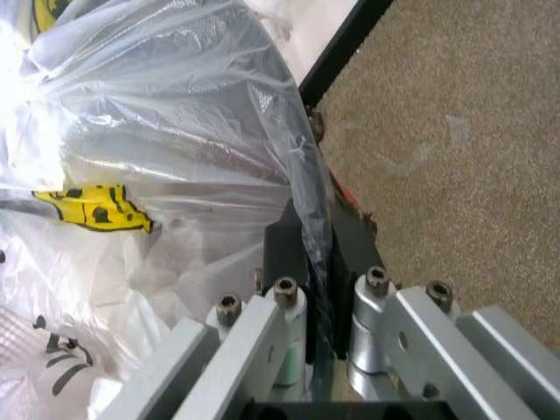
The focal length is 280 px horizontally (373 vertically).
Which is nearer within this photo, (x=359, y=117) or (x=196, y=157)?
(x=196, y=157)

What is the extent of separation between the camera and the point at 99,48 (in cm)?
14.6

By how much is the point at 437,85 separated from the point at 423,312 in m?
0.38

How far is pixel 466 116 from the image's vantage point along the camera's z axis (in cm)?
35.0

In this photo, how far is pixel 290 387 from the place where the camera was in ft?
0.31

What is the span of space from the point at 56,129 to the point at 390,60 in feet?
1.38

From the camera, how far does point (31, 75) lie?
6.10 inches

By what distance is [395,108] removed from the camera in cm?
41.3

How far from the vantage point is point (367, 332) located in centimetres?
8.9

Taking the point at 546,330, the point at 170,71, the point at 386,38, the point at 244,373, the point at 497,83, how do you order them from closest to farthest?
the point at 244,373 → the point at 170,71 → the point at 546,330 → the point at 497,83 → the point at 386,38

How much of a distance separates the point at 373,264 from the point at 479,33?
0.38m

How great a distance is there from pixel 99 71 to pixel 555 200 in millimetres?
402

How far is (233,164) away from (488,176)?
322 mm

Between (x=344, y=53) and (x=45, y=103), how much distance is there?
420 millimetres

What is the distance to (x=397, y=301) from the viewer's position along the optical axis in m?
0.08

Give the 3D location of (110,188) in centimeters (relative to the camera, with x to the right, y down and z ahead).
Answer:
(-9.6, -1.0, 16.3)

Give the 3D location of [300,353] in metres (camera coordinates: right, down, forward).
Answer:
(0.008, 0.034, 0.092)

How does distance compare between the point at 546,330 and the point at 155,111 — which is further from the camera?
the point at 546,330

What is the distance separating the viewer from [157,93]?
14.7cm

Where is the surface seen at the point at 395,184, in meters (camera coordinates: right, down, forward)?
(0.167, -0.030, 0.402)

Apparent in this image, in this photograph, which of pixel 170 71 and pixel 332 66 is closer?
pixel 170 71

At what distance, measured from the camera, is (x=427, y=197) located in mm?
370

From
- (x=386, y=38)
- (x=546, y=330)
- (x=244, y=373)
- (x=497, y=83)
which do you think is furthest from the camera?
(x=386, y=38)
